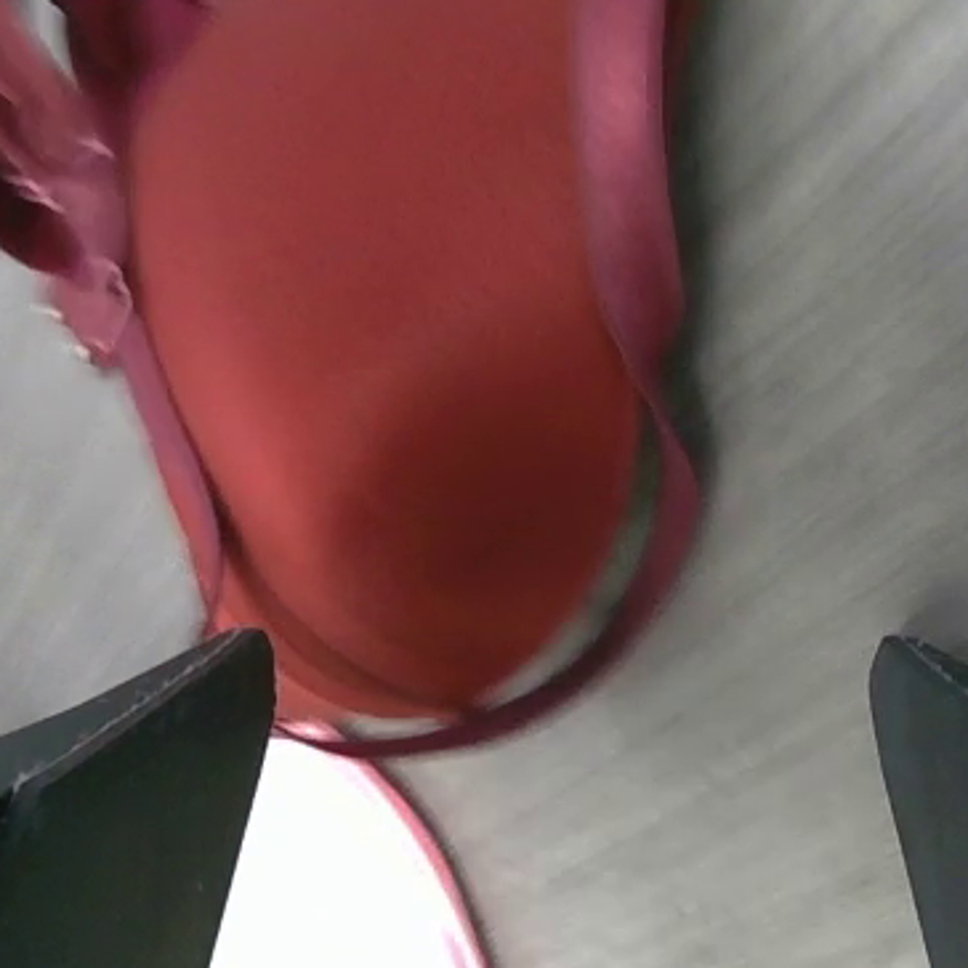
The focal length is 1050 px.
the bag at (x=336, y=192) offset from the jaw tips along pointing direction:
0.055 m
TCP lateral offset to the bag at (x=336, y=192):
left: 0.034 m
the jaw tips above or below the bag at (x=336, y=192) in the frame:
below
